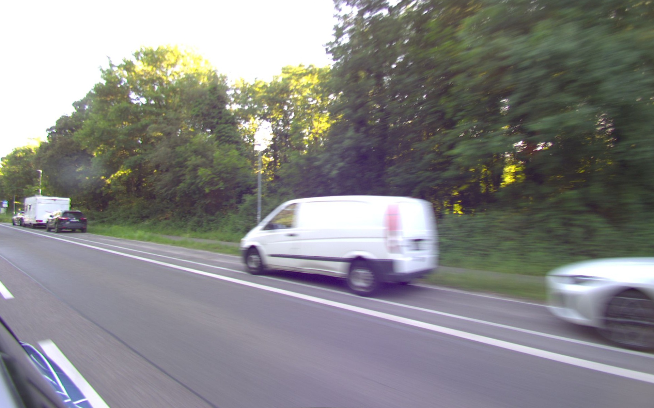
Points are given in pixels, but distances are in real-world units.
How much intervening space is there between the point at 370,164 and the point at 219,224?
34.6 ft

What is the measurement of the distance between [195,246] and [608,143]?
1568cm

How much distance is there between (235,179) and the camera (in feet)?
85.9

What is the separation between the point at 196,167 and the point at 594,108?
68.0ft

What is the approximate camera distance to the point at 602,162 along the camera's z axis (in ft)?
31.6

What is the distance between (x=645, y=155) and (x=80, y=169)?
46008mm

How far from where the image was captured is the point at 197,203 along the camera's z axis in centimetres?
2723

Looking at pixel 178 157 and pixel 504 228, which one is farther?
pixel 178 157

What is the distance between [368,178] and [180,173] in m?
14.5

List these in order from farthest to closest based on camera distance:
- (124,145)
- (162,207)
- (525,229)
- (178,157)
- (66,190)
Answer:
(66,190), (162,207), (124,145), (178,157), (525,229)

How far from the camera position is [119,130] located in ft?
91.7

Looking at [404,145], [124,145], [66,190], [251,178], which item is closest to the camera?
[404,145]

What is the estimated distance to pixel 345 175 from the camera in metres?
15.6

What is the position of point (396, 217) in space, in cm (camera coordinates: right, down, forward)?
(133, 26, 602)

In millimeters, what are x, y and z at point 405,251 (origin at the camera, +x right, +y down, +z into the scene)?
(1493, 849, 6058)

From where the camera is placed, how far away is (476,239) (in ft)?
37.7

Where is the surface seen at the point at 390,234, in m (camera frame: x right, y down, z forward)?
(1.17, 0.53, 5.82)

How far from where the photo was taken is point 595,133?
29.5 feet

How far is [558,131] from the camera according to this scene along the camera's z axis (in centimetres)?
927

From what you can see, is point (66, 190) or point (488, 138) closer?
point (488, 138)

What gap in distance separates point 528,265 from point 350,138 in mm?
8592

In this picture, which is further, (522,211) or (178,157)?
(178,157)

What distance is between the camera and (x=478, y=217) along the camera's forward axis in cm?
1224
